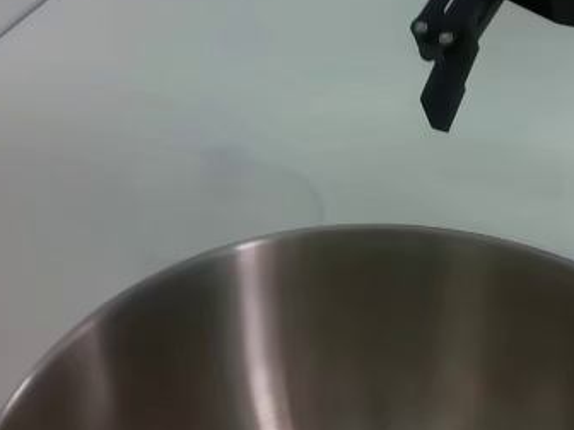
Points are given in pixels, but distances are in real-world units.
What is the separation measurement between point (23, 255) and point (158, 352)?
17.6 centimetres

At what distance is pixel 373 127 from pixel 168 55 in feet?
0.493

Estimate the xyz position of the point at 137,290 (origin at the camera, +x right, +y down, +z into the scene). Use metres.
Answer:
(-0.045, 0.023, 0.316)

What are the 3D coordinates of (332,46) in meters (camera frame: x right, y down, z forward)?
(0.029, -0.107, 0.657)

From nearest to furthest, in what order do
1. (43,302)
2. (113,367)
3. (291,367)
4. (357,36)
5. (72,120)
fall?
1. (113,367)
2. (291,367)
3. (43,302)
4. (72,120)
5. (357,36)

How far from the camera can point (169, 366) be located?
13.12 inches

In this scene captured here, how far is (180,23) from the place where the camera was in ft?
2.252

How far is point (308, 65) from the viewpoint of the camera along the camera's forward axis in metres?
0.637

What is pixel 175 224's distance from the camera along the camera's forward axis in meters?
0.503

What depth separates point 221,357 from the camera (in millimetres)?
345

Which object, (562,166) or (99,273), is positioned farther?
(562,166)

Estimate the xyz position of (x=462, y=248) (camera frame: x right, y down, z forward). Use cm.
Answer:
(5.8, 1.1, 34.4)

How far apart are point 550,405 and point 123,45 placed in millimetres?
400

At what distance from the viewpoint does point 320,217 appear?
50.8 cm

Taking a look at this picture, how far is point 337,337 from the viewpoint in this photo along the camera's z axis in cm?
35.7

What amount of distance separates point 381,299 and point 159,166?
0.221m

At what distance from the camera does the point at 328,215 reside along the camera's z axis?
0.509 metres

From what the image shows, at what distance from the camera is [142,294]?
0.317 metres

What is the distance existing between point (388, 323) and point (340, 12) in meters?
0.385

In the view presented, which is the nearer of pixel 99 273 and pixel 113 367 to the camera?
pixel 113 367

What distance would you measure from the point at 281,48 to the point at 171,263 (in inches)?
8.82

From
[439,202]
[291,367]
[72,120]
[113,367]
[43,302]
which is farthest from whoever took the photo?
[72,120]
